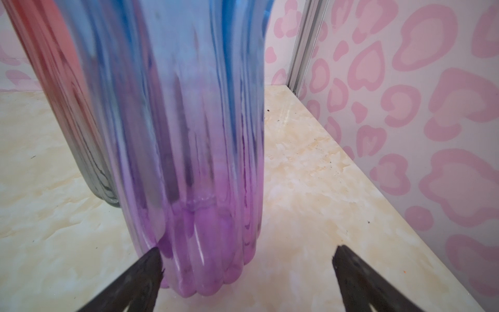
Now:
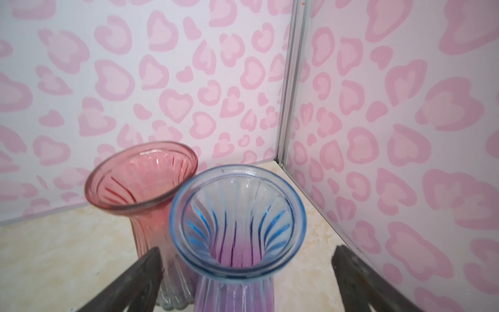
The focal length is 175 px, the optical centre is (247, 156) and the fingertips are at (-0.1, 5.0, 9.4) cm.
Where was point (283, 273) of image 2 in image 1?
[280, 193]
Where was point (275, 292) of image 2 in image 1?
[266, 211]
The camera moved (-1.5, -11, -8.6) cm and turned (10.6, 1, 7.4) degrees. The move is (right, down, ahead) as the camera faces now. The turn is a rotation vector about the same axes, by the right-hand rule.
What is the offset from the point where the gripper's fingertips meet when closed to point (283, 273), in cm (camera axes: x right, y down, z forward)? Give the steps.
Match in image 1: (280, 193)
Lens distortion: small, but non-square pixels can throw off triangulation
Depth by eye ≈ 30.2 cm
Right of the camera ≈ 6.3 cm
Down from the camera ≈ 19.0 cm
From the fingertips = (right, down, depth) - fingertips = (6.3, 19.0, 30.2) - (-0.1, 5.0, 9.4) = (6.4, 14.0, 20.8) cm
Between the fingers? no
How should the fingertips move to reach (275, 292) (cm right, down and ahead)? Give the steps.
Match in image 1: (266, 211)
Lens distortion: small, but non-square pixels can throw off triangulation
Depth by eye ≈ 27.9 cm
Right of the camera ≈ 4.5 cm
Down from the camera ≈ 20.4 cm
From the fingertips = (right, down, depth) - fingertips = (4.5, 20.4, 27.9) - (-0.1, 5.0, 9.4) = (4.6, 15.4, 18.5) cm
Between the fingers? no
